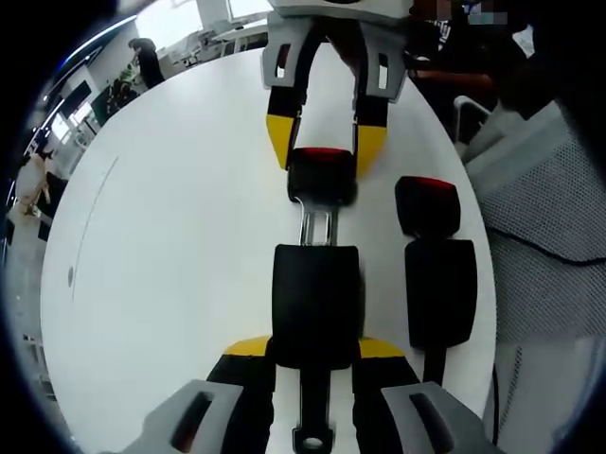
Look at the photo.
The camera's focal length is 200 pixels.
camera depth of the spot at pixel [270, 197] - 0.161 m
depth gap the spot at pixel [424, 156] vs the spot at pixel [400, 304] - 0.047 m
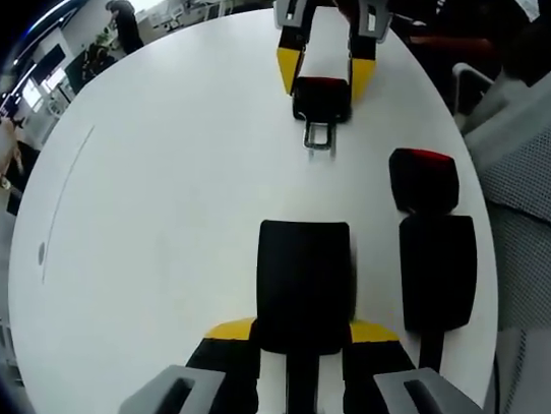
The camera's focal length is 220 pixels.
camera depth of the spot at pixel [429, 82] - 0.195 m
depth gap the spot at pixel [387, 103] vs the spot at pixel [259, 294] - 0.082 m
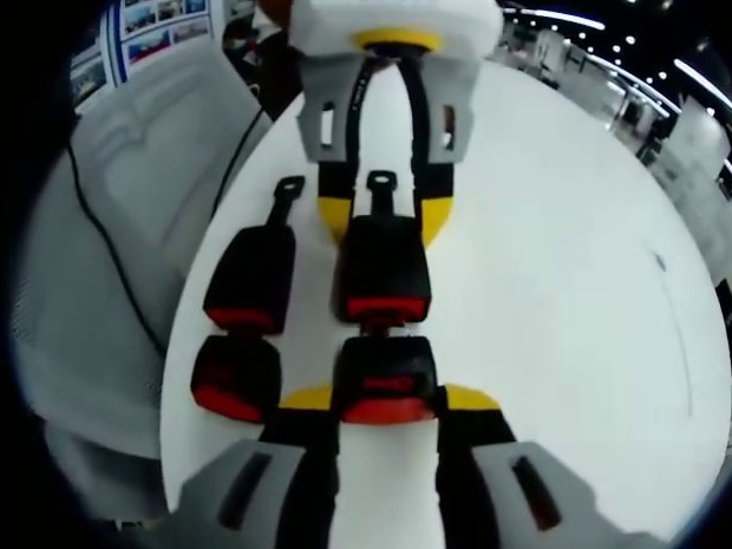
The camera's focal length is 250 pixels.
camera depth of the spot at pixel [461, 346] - 0.145 m
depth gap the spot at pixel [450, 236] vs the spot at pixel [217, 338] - 0.063 m
